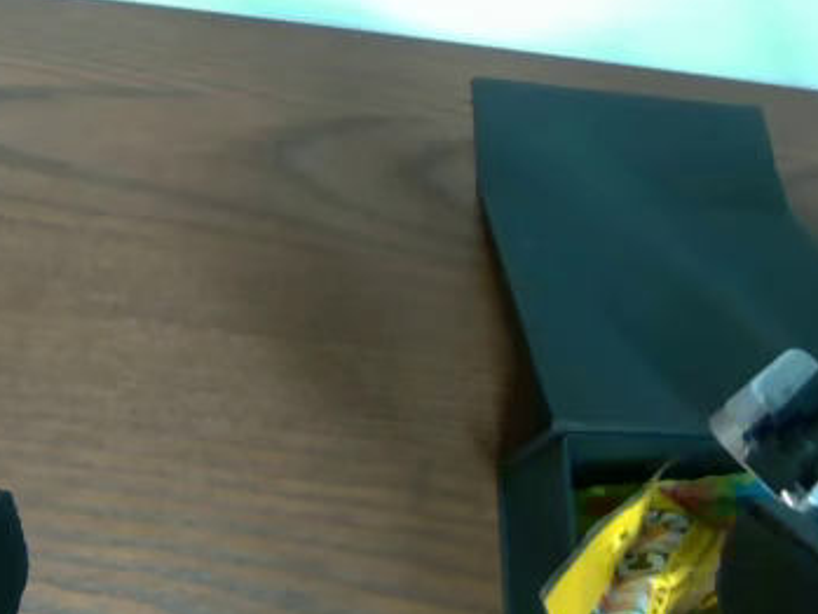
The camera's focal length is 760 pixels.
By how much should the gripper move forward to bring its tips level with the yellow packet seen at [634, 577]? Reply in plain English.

The yellow packet seen at [634, 577] lies ahead of the gripper tips, along the gripper axis, by 142 mm.

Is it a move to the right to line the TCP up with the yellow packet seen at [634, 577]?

yes

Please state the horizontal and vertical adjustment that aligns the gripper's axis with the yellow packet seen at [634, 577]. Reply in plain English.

The in-plane displacement from the gripper axis to the yellow packet seen at [634, 577] amounts to 105 mm to the right and 169 mm down.

